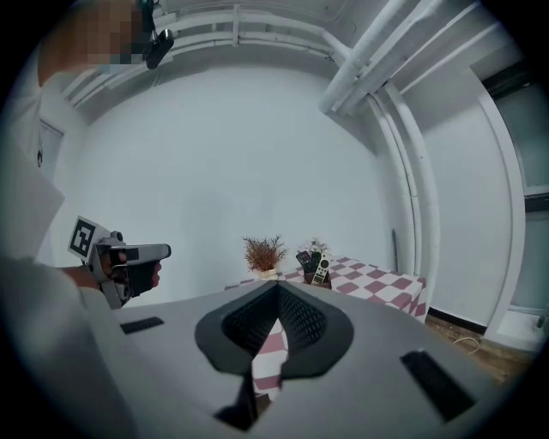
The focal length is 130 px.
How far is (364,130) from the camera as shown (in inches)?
42.10

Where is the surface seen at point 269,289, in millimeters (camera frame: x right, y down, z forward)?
(-6, 58, 97)

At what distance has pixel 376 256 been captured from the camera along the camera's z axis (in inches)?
39.38

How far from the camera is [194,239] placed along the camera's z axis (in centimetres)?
70.5

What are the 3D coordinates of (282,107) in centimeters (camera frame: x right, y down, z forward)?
(4.6, -90.9, 87.9)

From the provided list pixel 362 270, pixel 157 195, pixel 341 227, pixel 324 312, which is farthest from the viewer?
pixel 341 227

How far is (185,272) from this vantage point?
2.228ft

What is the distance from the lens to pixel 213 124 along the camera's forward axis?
757 millimetres

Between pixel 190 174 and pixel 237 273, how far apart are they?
696mm

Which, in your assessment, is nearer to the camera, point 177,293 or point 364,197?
point 177,293

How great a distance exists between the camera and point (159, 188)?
0.67 m

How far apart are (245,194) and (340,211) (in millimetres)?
694

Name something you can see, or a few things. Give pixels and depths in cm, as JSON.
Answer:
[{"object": "remote control", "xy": [321, 272], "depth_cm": 49.2}]

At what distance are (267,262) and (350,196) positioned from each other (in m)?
0.81

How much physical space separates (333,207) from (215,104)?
3.992 ft

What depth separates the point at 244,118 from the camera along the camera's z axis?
0.81 metres

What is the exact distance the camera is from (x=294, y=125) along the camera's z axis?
0.89 meters
